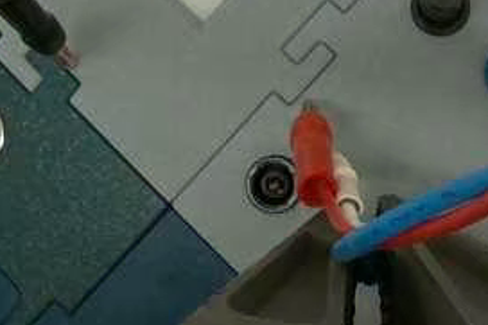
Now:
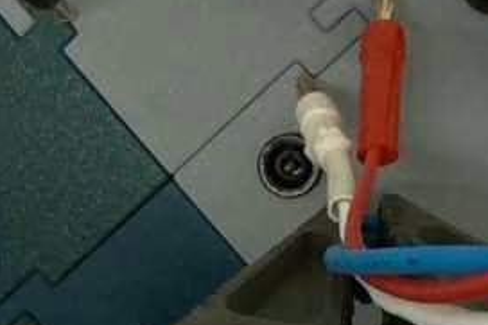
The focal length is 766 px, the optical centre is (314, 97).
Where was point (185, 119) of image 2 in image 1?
[179, 151]
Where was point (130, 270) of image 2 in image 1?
[138, 293]
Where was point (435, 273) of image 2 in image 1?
on the gripper
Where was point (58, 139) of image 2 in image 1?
[68, 179]
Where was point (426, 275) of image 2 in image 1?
on the gripper
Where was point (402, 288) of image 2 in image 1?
on the gripper
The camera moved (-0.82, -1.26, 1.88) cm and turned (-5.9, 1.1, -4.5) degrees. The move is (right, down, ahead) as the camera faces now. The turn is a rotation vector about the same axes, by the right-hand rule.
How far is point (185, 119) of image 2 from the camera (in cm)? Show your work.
Same point in image 1: (179, 151)
Lens distortion: small
With the camera's turn undone = (179, 151) rotated by (5.9, -1.1, 4.5) degrees = (163, 61)
Shift in y = 61 - 119 = -58 px
Pixels from centre = 61 - 97 = -36 px
Depth = (focal length * move down - pixels from centre * move ahead) / shift = (766 * (-1.26) - (-36) * 1.88) / (-58) = (-965.16 - (-67.68)) / (-58) = -897.48 / (-58) = 15.5 cm
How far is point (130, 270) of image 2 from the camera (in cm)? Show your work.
Same point in image 1: (138, 293)
Lens distortion: small
With the camera's turn undone = (138, 293) rotated by (5.9, -1.1, 4.5) degrees = (115, 197)
Shift in y = 197 - 270 = -73 px
Pixels from centre = 197 - 97 = 100 px
Depth = (focal length * move down - pixels from centre * move ahead) / shift = (766 * (-1.26) - 100 * 1.88) / (-73) = (-965.16 - 188) / (-73) = -1153.16 / (-73) = 15.8 cm
